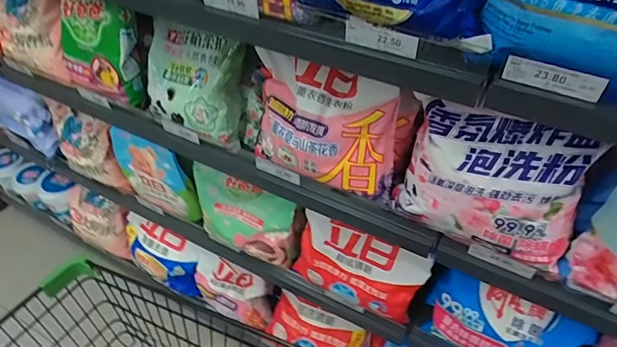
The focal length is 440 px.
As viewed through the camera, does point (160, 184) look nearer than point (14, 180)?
Yes

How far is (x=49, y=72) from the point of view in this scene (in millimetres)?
1084

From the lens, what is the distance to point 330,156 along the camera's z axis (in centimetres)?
74.7

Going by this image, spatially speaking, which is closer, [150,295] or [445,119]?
[445,119]

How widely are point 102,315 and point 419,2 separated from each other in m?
0.859

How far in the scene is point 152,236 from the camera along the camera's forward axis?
143.1 cm

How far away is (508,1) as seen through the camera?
1.554 feet

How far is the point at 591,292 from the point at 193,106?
773 mm

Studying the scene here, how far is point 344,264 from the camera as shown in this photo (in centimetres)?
96.7

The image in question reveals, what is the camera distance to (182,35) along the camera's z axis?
36.24 inches

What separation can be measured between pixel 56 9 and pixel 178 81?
37.0 centimetres

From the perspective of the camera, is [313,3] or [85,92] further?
[85,92]

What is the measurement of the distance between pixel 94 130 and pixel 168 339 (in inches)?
25.06

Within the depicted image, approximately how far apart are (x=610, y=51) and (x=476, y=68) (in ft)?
0.448

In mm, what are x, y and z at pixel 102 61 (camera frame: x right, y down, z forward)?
(-451, -247, 964)

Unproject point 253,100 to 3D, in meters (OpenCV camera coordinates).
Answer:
(-0.116, -0.155, 0.934)

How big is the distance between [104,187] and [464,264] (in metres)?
1.082

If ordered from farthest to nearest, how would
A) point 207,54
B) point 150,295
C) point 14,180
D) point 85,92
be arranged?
point 14,180, point 85,92, point 207,54, point 150,295

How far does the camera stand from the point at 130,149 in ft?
3.717

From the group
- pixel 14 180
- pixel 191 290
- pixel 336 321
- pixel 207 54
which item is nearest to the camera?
pixel 207 54

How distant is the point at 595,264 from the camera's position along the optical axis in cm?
64.3

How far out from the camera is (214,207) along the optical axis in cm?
107.4

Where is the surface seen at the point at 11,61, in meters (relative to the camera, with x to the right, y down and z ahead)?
(-0.780, -0.294, 1.156)
